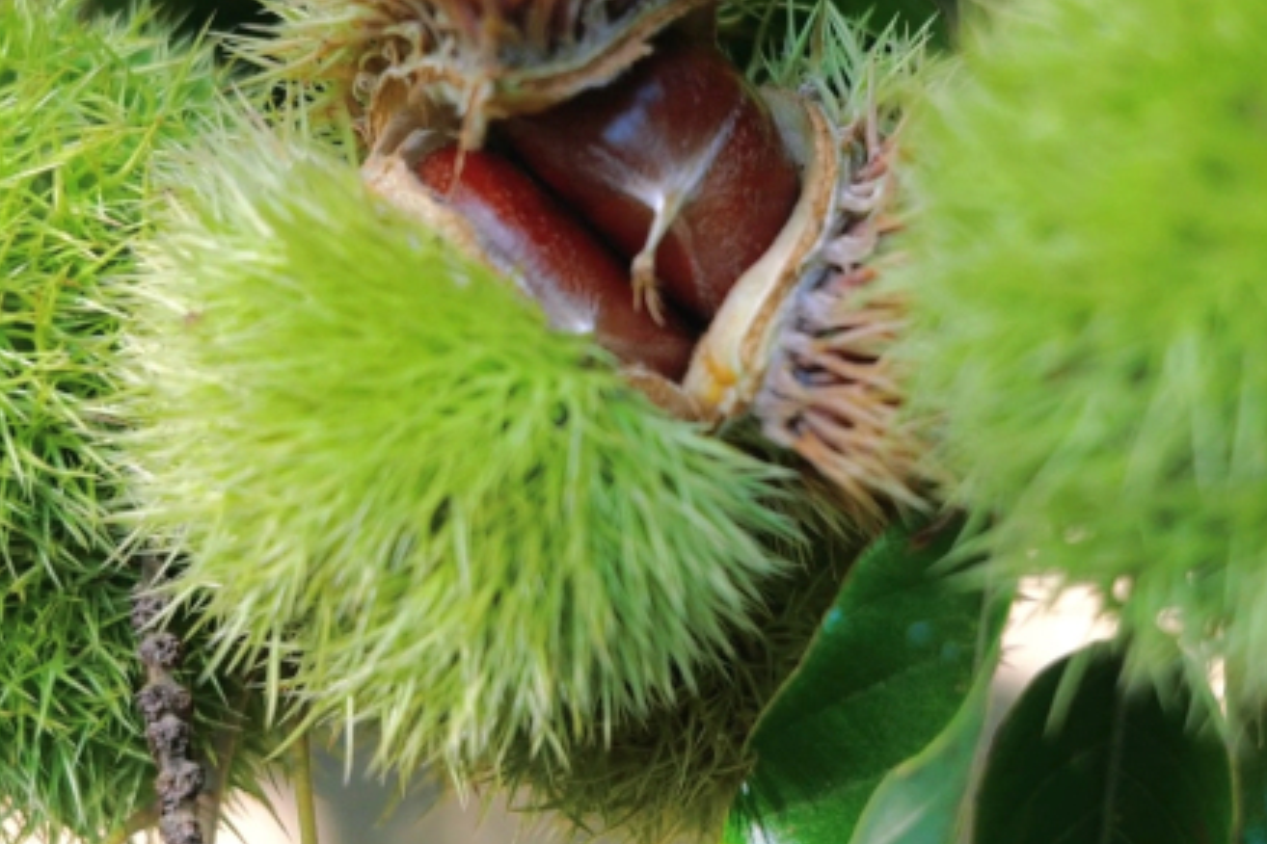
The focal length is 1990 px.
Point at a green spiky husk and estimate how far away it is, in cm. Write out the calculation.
Pixel: (423, 478)
Endpoints: (151, 247), (678, 692)
Apparent size = √((678 - 151)² + (692 - 247)²) = 690 px
True size ≈ 5.0 cm
Depth = focal length × true size / apparent size = 1990 × 5.0 / 690 = 14.4 cm
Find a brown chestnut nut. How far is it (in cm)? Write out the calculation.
Pixel: (669, 169)
Endpoints: (582, 93), (759, 255)
Apparent size = √((759 - 582)² + (255 - 93)²) = 240 px
True size ≈ 1.9 cm
Depth = focal length × true size / apparent size = 1990 × 1.9 / 240 = 15.8 cm
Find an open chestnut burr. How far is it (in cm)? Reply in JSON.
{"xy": [617, 117], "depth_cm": 15.6}
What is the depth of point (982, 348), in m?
0.120
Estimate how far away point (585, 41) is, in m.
0.153
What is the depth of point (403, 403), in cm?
13.9
